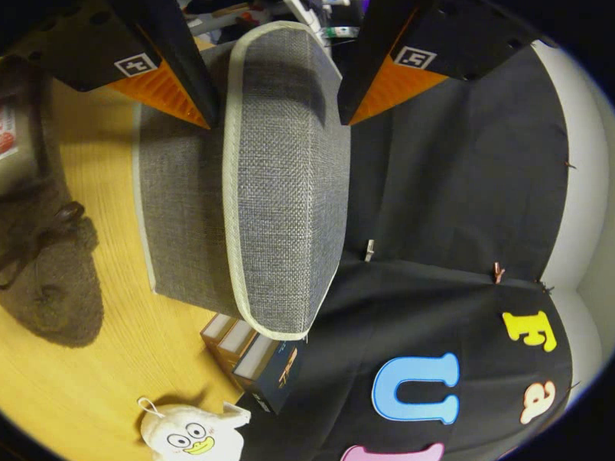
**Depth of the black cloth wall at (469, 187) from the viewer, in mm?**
I'd say 904 millimetres.

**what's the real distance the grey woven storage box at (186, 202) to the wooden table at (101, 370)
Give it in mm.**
Around 230 millimetres.

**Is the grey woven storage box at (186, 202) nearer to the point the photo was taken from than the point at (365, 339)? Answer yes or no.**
yes

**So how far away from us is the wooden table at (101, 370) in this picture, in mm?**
Somewhere near 152 millimetres.

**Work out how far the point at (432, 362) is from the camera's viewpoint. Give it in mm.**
That's 679 millimetres.

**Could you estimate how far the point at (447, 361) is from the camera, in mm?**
The camera is 671 millimetres from the point at (447, 361).

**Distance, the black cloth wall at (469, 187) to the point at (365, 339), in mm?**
I get 812 millimetres.

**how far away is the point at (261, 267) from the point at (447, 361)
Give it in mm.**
910 millimetres or so.

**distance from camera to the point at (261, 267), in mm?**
That's 139 millimetres.

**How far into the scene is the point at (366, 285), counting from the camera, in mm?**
Its depth is about 1072 millimetres.

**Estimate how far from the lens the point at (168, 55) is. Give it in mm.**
It's roughly 58 millimetres from the lens.

